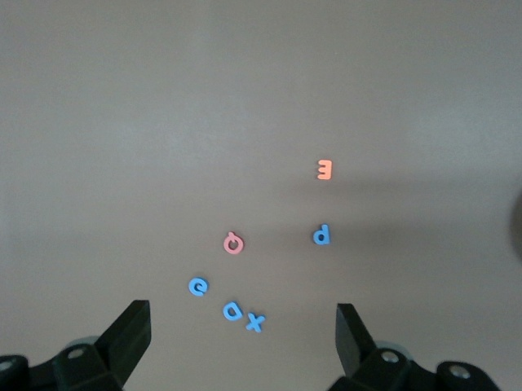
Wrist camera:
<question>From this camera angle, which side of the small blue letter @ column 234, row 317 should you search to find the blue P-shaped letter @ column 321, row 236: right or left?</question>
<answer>Right.</answer>
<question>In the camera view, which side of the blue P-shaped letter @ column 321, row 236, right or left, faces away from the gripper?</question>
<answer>Right.</answer>
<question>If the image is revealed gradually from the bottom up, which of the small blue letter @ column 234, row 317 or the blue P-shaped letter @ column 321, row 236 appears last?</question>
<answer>The blue P-shaped letter.</answer>
